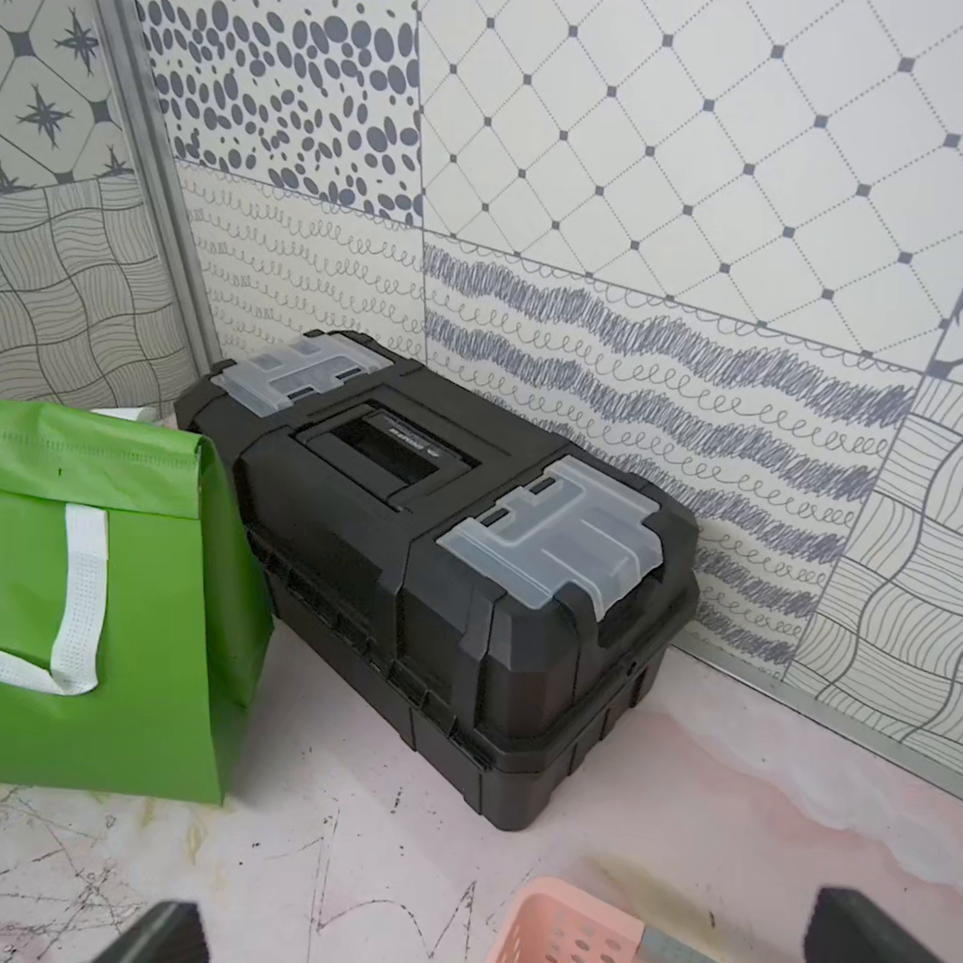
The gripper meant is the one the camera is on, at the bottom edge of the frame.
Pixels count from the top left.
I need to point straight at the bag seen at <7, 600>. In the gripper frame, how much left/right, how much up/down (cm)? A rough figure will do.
The sideways and vertical offset from the gripper's axis to the bag seen at <7, 600> is 27 cm to the left and 8 cm down.
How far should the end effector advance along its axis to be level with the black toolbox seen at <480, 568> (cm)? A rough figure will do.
Something like 27 cm.
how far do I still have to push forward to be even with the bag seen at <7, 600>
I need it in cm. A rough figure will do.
The bag seen at <7, 600>: 24 cm.
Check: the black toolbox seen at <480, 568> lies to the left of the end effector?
Yes
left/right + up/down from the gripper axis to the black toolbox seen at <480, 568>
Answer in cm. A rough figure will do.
It's 1 cm to the left and 8 cm down.
